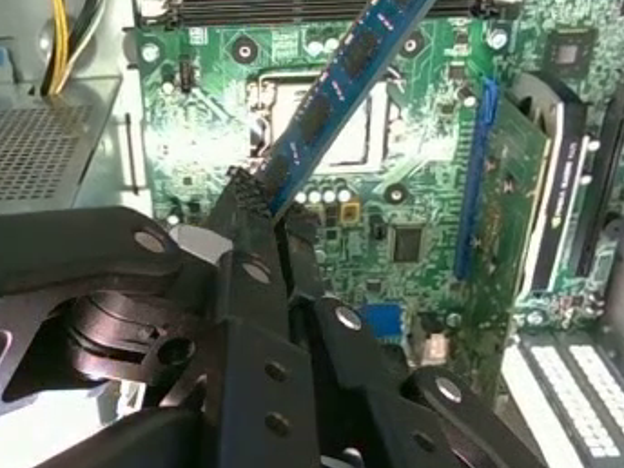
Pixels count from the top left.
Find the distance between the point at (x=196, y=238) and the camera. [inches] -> 5.3 in
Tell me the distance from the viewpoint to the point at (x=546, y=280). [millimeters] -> 325 mm
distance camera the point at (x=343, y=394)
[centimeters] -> 10.4 cm
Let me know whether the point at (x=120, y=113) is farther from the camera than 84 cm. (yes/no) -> No
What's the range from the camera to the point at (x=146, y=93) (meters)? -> 0.336 m
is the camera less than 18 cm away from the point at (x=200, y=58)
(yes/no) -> No
